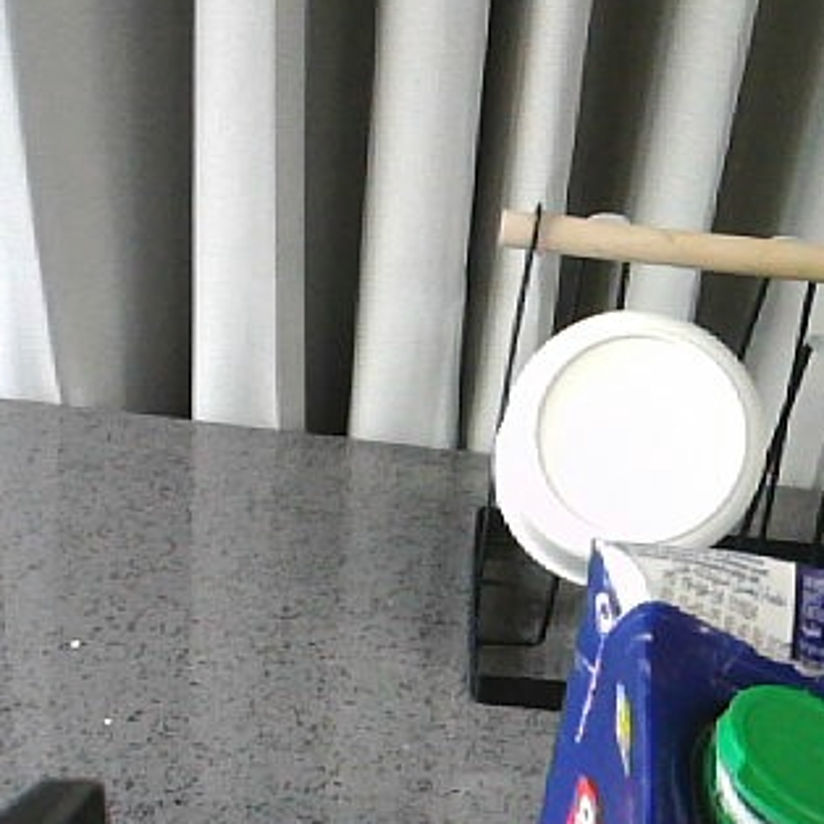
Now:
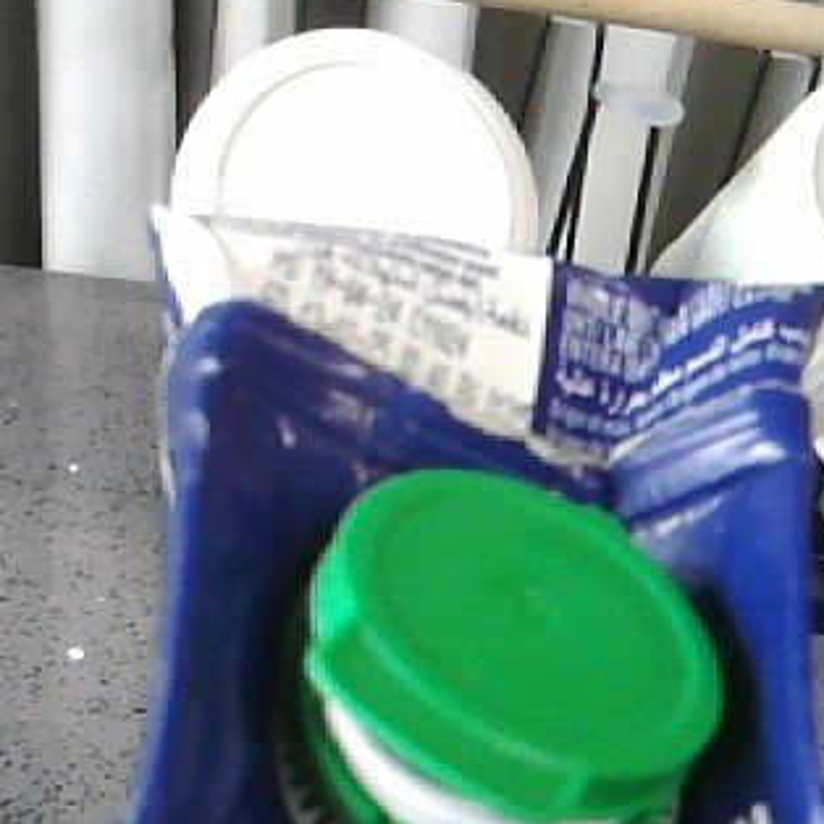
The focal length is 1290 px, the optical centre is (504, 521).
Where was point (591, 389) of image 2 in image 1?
[820, 633]
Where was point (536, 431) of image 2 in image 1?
[794, 658]
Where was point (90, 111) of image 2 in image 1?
[400, 320]
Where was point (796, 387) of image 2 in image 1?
out of view
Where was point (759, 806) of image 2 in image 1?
moved
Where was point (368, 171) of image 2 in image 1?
[643, 409]
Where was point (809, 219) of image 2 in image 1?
out of view
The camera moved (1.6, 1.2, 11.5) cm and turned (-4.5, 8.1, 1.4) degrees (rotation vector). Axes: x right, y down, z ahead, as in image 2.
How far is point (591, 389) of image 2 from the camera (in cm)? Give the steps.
In image 1: (820, 633)
Lens distortion: small
With the camera's turn undone = (820, 633) rotated by (4.5, -8.1, -1.4) degrees = (632, 524)
Shift in y = 524 - 389 = 135 px
Pixels from centre = 524 - 521 = 3 px
Depth = (focal length × move down - pixels from centre × move ahead) / shift = (1290 × 1.2 - 3 × 11.5) / 135 = (1548 - 34.5) / 135 = 1513.5 / 135 = 11.2 cm
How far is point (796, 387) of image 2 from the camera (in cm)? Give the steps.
In image 1: out of view, so can't triangulate
Estimated depth ≈ 11.7 cm
